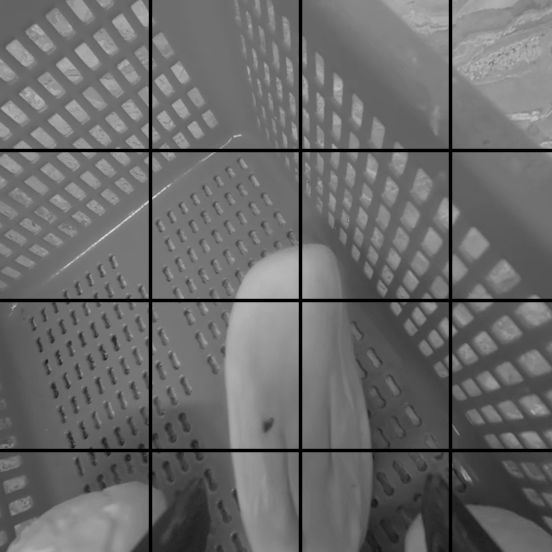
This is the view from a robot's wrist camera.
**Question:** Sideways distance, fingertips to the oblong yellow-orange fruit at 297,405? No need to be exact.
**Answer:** Probably 4 mm left.

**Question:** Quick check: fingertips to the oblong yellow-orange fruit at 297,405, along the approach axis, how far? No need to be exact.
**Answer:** 37 mm along the approach axis.

